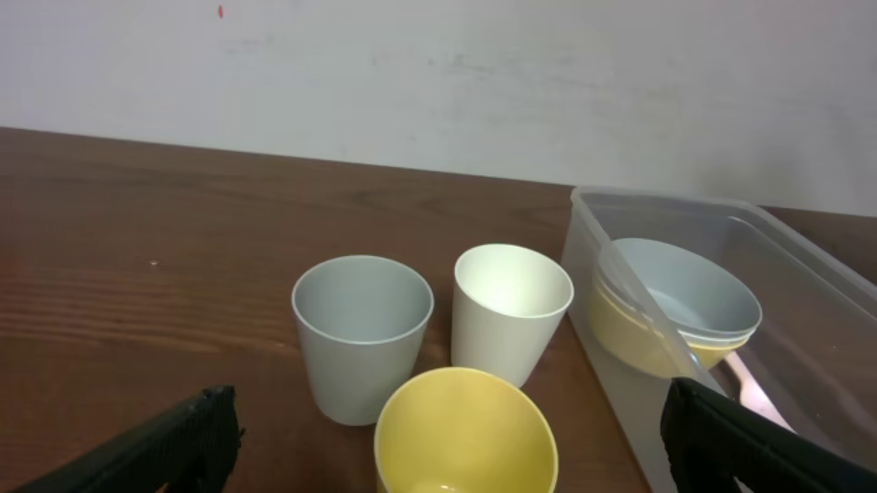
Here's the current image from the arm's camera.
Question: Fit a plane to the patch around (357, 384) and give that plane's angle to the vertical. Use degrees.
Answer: About 7 deg

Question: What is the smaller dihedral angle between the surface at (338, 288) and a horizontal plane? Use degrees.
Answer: About 82 deg

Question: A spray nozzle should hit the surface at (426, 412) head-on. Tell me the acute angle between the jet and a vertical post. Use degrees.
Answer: About 80 deg

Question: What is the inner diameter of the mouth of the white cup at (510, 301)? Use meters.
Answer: About 0.072 m

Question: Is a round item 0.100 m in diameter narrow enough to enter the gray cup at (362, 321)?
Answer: No

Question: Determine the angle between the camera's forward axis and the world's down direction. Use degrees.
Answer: About 57 deg

